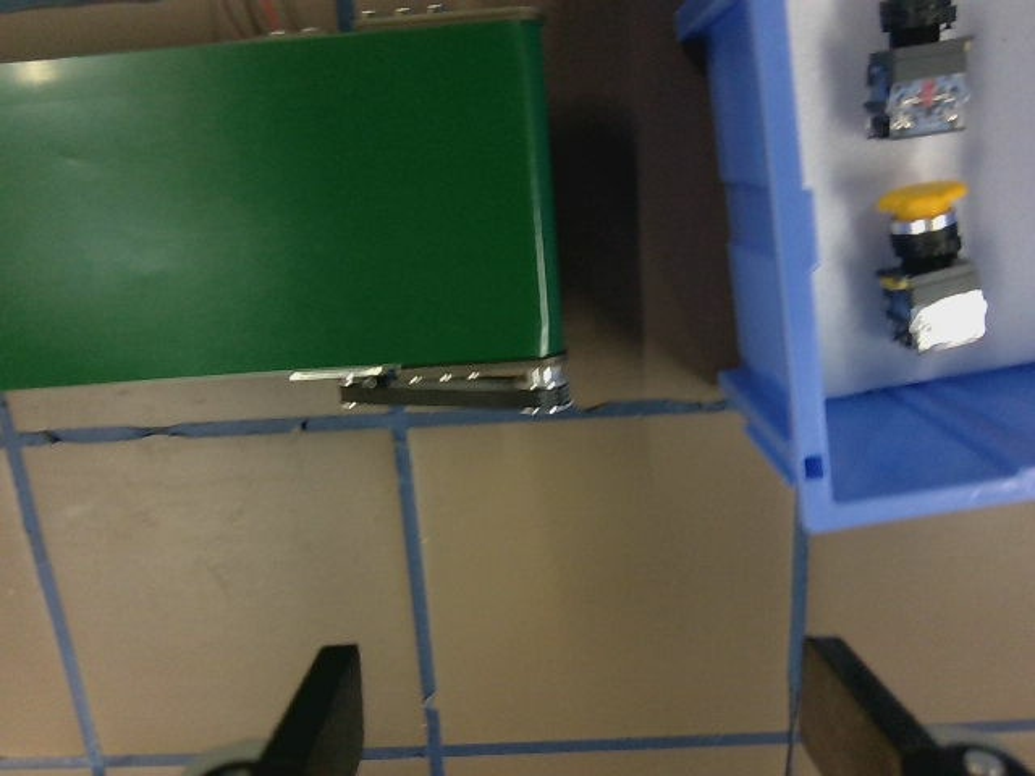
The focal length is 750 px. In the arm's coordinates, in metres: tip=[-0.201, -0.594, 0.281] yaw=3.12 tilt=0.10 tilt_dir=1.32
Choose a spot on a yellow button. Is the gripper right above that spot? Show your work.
Yellow button: pixel (925, 201)
Going straight down, the gripper lands at: (555, 415)
Offset right in the image ≈ 0.181 m
Offset up in the image ≈ 0.097 m
Image right, in the arm's axes = (cos(yaw), sin(yaw)) = (cos(3.12), sin(3.12)) = (-1.000, 0.022)
Image up, in the arm's axes = (-sin(yaw), cos(yaw)) = (-0.022, -1.000)
Move = offset right × image right + offset up × image up = 0.181 × (-1.000, 0.022) + 0.097 × (-0.022, -1.000) = (-0.183, -0.093) m
New position = tip + move = (-0.201, -0.594) + (-0.183, -0.093) = (-0.384, -0.687) m
Distance to move = √((-0.183)² + (-0.093)²) = 0.205 m
Lined up (within 0.02 m)? 0.205 ≥ 0.02, so no
